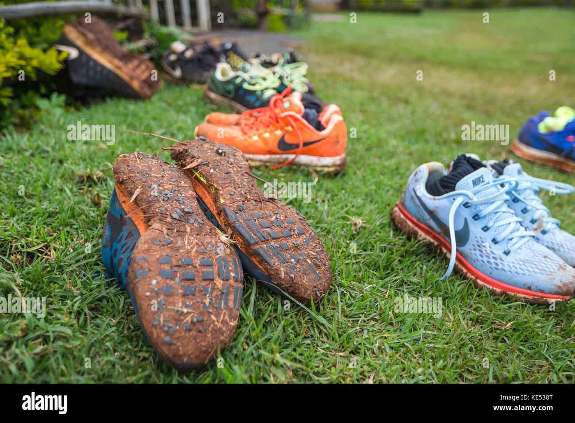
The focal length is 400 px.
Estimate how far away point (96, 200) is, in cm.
59.7
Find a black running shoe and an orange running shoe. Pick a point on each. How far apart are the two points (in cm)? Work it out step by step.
Black running shoe: at (189, 62), depth ≈ 112.3 cm
Orange running shoe: at (283, 133), depth ≈ 72.9 cm
Offset in the image plane ≈ 38.3 cm
Depth offset = 112.3 − 72.9 = 39.4 cm
Distance = √(offset in the image plane² + depth offset²) = √(38.3² + 39.4²) = 54.9 cm
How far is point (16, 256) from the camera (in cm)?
49.4
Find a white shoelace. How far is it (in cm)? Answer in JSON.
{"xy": [494, 222], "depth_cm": 56.2}
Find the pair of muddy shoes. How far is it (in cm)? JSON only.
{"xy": [201, 246], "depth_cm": 44.0}
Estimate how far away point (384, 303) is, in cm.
50.3
